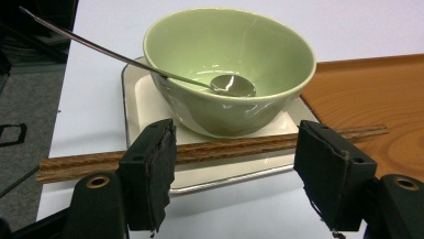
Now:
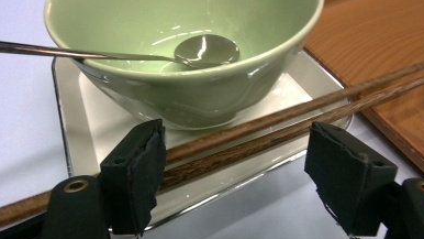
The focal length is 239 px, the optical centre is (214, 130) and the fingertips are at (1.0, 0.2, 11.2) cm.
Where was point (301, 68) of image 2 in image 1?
[297, 112]
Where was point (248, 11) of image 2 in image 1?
[267, 65]
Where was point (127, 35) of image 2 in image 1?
[182, 63]
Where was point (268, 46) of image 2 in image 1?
[276, 92]
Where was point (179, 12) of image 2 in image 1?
[219, 56]
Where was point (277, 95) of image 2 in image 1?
[277, 125]
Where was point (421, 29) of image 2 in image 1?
[393, 103]
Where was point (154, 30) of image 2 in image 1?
[199, 64]
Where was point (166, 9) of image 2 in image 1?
[211, 52]
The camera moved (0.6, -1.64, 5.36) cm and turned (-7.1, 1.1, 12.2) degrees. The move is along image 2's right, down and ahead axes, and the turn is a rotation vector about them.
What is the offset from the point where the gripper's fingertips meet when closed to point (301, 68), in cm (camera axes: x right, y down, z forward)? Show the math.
Same point in image 1: (297, 112)
Lens distortion: small
Without the rotation = (297, 112) rotated by (7.1, -1.1, -12.2) degrees = (285, 65)
Parallax in x = 285 - 301 = -16 px
Pixels from centre = 285 - 214 = 71 px
Depth = (focal length * move right - pixels from centre * move ahead) / parallax = (239 * 0.6 - 71 * 5.36) / (-16) = (143.4 - 380.56) / (-16) = -237.16 / (-16) = 14.8 cm
Right of the camera = (x - centre x) * depth / focal length = (301 - 214) * 14.8 / 239 = 5.4 cm
Down from the camera = (y - centre y) * depth / focal length = (68 - 130) * 14.8 / 239 = -3.8 cm
From the fingertips = (right, down, depth) - fingertips = (5.4, -3.8, 14.8) - (1.0, 0.2, 11.2) = (4.4, -4.0, 3.6) cm
Between the fingers? no
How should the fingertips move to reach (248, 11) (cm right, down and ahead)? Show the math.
Same point in image 1: (267, 65)
Lens distortion: small
Without the rotation = (267, 65) rotated by (7.1, -1.1, -12.2) degrees = (246, 23)
Parallax in y = 23 - 11 = 12 px
Pixels from centre = 23 - 130 = -107 px
Depth = (focal length * move down - pixels from centre * move ahead) / parallax = (239 * (-1.64) - (-107) * 5.36) / 12 = (-391.96 - (-573.52)) / 12 = 181.56 / 12 = 15.1 cm
Right of the camera = (x - centre x) * depth / focal length = (248 - 214) * 15.1 / 239 = 2.1 cm
Down from the camera = (y - centre y) * depth / focal length = (11 - 130) * 15.1 / 239 = -7.5 cm
From the fingertips = (right, down, depth) - fingertips = (2.1, -7.5, 15.1) - (1.0, 0.2, 11.2) = (1.1, -7.7, 3.9) cm
Between the fingers? no
